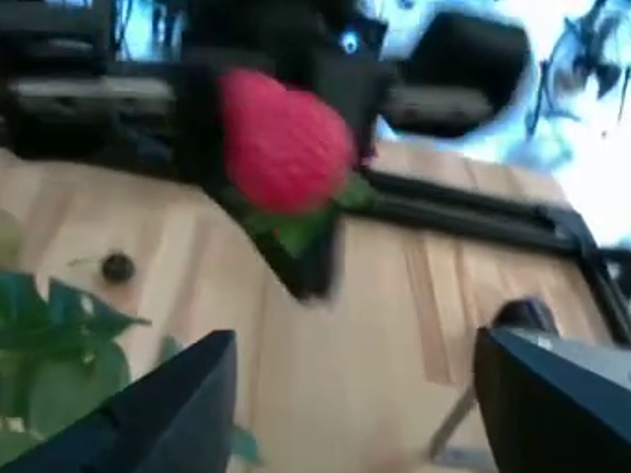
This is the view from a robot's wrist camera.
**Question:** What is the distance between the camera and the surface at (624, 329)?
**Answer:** approx. 59.5 cm

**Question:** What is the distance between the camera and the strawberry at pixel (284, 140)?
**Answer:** approx. 15.1 cm

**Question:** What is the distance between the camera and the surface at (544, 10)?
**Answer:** approx. 365.5 cm

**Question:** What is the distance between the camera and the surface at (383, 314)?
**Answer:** approx. 54.8 cm

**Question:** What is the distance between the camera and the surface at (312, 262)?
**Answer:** approx. 17.2 cm

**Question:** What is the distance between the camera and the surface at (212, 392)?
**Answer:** approx. 8.7 cm

